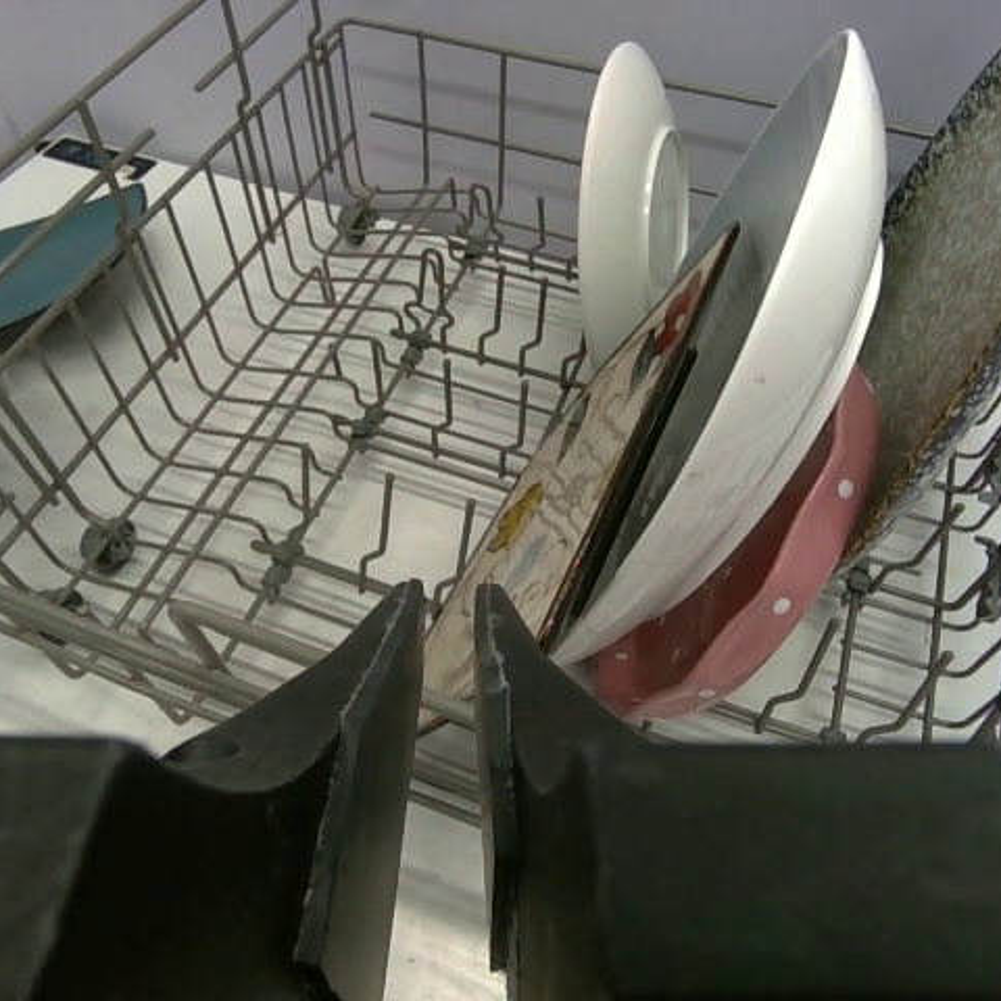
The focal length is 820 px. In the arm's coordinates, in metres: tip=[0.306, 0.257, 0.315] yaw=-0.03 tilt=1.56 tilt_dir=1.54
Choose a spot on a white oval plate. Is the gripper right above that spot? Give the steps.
White oval plate: pixel (632, 176)
Where the gripper would land: (480, 932)
Error right in the picture ≈ 0.080 m
Error up in the picture ≈ 0.315 m
Picture right, in the arm's axes = (cos(yaw), sin(yaw)) = (cos(-0.03), sin(-0.03)) = (1.000, -0.030)
Picture up, in the arm's axes = (-sin(yaw), cos(yaw)) = (0.030, 1.000)
Move = error right × picture right + error up × picture up = 0.080 × (1.000, -0.030) + 0.315 × (0.030, 1.000) = (0.089, 0.313) m
Target = tip + move = (0.306, 0.257) + (0.089, 0.313) = (0.395, 0.570) m
Distance to move = √(0.089² + 0.313²) = 0.325 m
Lined up (within 0.02 m)? 0.325 ≥ 0.02, so no
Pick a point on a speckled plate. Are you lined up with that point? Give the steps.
Speckled plate: pixel (989, 209)
Where the gripper would land: (480, 932)
Error right in the picture ≈ 0.214 m
Error up in the picture ≈ 0.229 m
Picture right, in the arm's axes = (cos(yaw), sin(yaw)) = (cos(-0.03), sin(-0.03)) = (1.000, -0.030)
Picture up, in the arm's axes = (-sin(yaw), cos(yaw)) = (0.030, 1.000)
Move = error right × picture right + error up × picture up = 0.214 × (1.000, -0.030) + 0.229 × (0.030, 1.000) = (0.221, 0.223) m
Target = tip + move = (0.306, 0.257) + (0.221, 0.223) = (0.527, 0.480) m
Distance to move = √(0.221² + 0.223²) = 0.314 m
Lined up (within 0.02 m)? 0.314 ≥ 0.02, so no
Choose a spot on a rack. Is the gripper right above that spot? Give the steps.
Rack: pixel (307, 376)
Where the gripper would land: (480, 932)
Error right in the picture ≈ -0.118 m
Error up in the picture ≈ 0.333 m
Picture right, in the arm's axes = (cos(yaw), sin(yaw)) = (cos(-0.03), sin(-0.03)) = (1.000, -0.030)
Picture up, in the arm's axes = (-sin(yaw), cos(yaw)) = (0.030, 1.000)
Move = error right × picture right + error up × picture up = -0.118 × (1.000, -0.030) + 0.333 × (0.030, 1.000) = (-0.108, 0.337) m
Target = tip + move = (0.306, 0.257) + (-0.108, 0.337) = (0.198, 0.594) m
Distance to move = √((-0.108)² + 0.337²) = 0.354 m
Lined up (within 0.02 m)? 0.354 ≥ 0.02, so no
